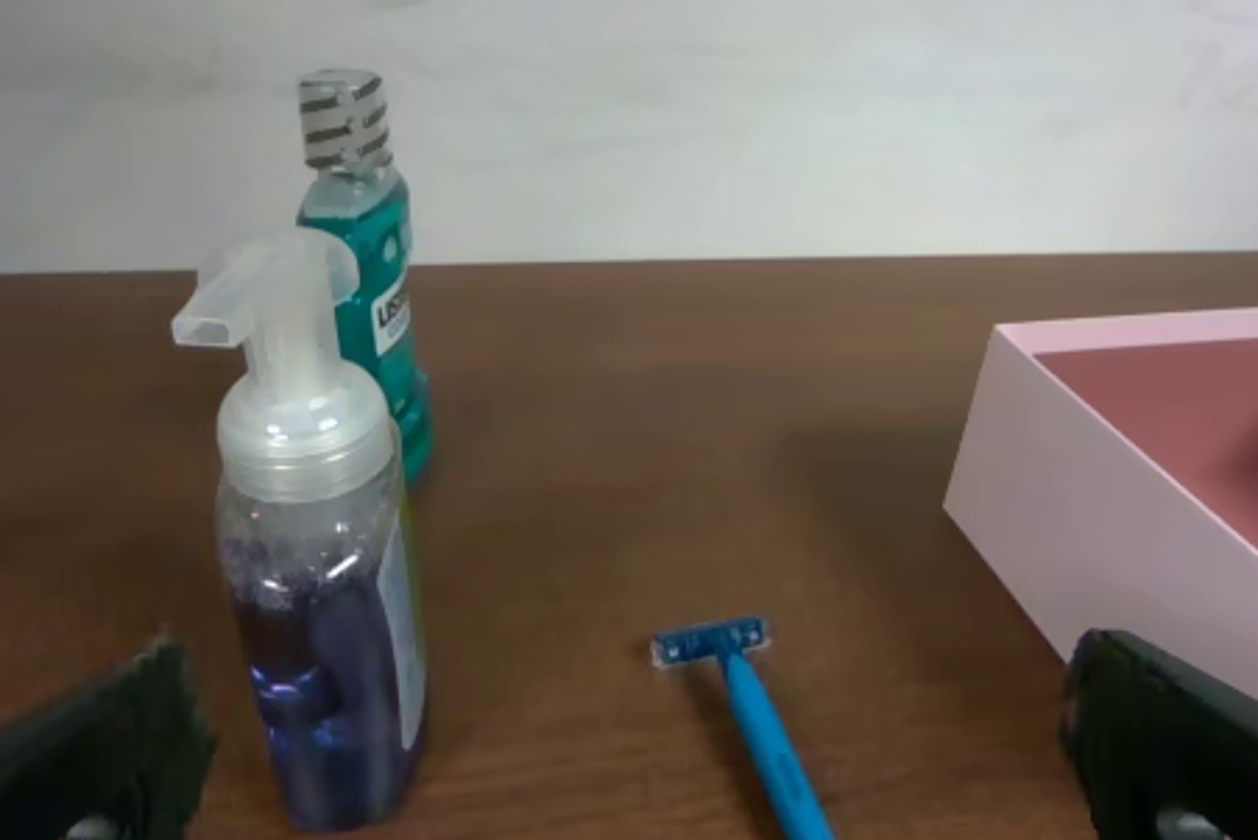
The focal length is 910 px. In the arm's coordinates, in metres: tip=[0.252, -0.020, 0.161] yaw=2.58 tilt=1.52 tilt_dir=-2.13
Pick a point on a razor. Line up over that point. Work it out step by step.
Razor: at (757, 732)
Spot straight below the gripper: below the image
Gap right in the image ≈ 0.043 m
Gap up in the image ≈ 0.123 m
Image right, in the arm's axes = (cos(yaw), sin(yaw)) = (cos(2.58), sin(2.58)) = (-0.846, 0.533)
Image up, in the arm's axes = (-sin(yaw), cos(yaw)) = (-0.533, -0.846)
Move = gap right * image right + gap up * image up = 0.043 * (-0.846, 0.533) + 0.123 * (-0.533, -0.846) = (-0.102, -0.081) m
Goal = tip + move = (0.252, -0.020) + (-0.102, -0.081) = (0.150, -0.101) m
Length of the move = sqrt((-0.102)^2 + (-0.081)^2) = 0.130 m
Lined up already (within 0.02 m)? 0.130 >= 0.02, so no
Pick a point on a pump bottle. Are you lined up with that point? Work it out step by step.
Pump bottle: at (324, 593)
Spot straight below the gripper: below the image
Gap right in the image ≈ -0.073 m
Gap up in the image ≈ 0.097 m
Image right, in the arm's axes = (cos(yaw), sin(yaw)) = (cos(2.58), sin(2.58)) = (-0.846, 0.533)
Image up, in the arm's axes = (-sin(yaw), cos(yaw)) = (-0.533, -0.846)
Move = gap right * image right + gap up * image up = -0.073 * (-0.846, 0.533) + 0.097 * (-0.533, -0.846) = (0.010, -0.121) m
Goal = tip + move = (0.252, -0.020) + (0.010, -0.121) = (0.262, -0.141) m
Length of the move = sqrt(0.010^2 + (-0.121)^2) = 0.121 m
Lined up (within 0.02 m)? 0.121 >= 0.02, so no
